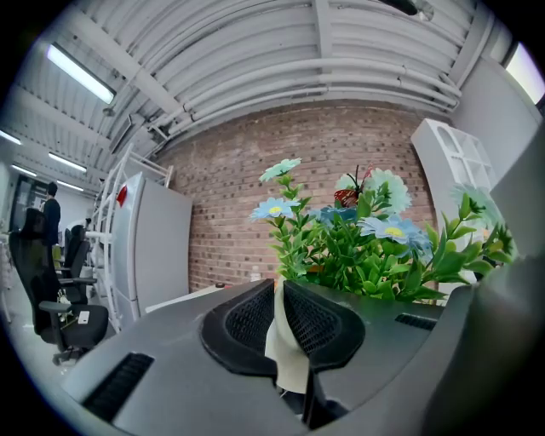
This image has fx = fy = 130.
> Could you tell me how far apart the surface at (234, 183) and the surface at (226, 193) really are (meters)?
About 0.119 m.
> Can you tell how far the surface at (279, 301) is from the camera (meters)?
About 0.103 m.
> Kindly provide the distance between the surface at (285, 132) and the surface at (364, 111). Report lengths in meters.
About 0.844 m.
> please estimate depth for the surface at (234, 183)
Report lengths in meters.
About 1.095 m.
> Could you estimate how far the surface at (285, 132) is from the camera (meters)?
About 1.061 m.
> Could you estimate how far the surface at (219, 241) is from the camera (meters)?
About 1.035 m.
